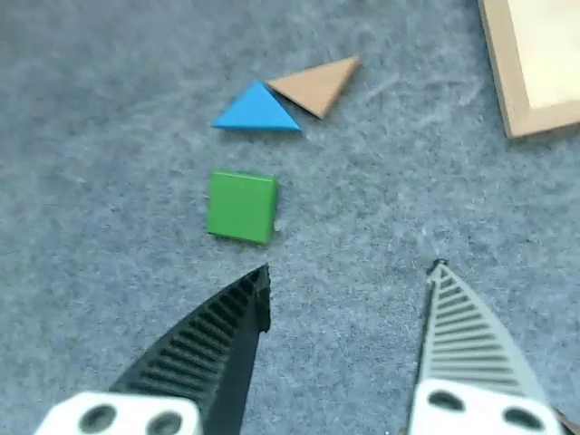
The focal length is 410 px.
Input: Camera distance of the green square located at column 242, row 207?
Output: 21.5 cm
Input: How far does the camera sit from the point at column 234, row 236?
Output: 21.8 cm
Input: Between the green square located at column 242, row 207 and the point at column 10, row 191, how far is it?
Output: 16.0 cm
